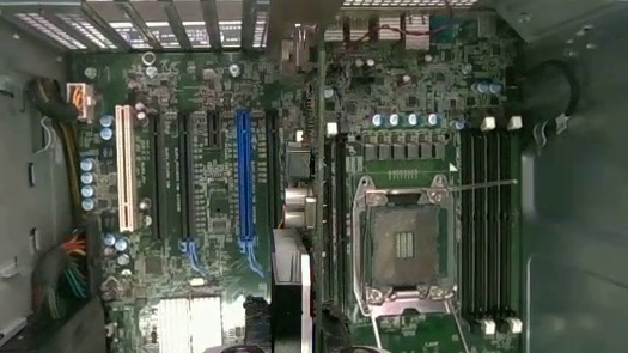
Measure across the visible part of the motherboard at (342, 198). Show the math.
Actual size ≈ 31.6 cm
Edge pixels: (82, 200), (518, 197)
Size in pixels = √((518 - 82)² + (200 - 197)²) = 436 px
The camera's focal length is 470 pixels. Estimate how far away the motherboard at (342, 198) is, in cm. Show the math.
Depth = focal length × actual size / size in pixels = 470 × 31.6 / 436 = 34.1 cm
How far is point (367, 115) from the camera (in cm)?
34.0
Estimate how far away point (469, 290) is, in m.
0.35
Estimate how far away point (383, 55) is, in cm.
34.0
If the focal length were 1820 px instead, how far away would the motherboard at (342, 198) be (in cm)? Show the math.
Depth = focal length × actual size / size in pixels = 1820 × 31.6 / 436 = 131.9 cm
